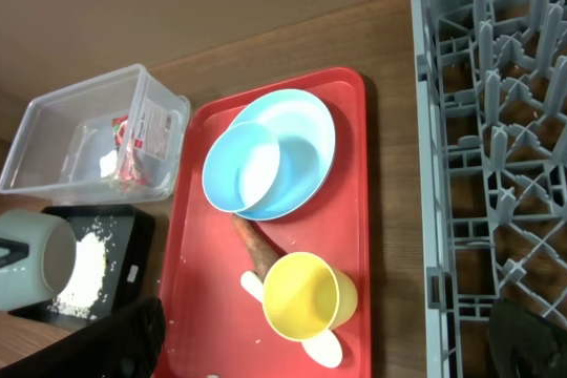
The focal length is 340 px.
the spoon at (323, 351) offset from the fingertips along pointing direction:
0.18m
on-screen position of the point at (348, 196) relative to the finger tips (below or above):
above
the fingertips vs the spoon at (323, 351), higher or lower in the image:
higher
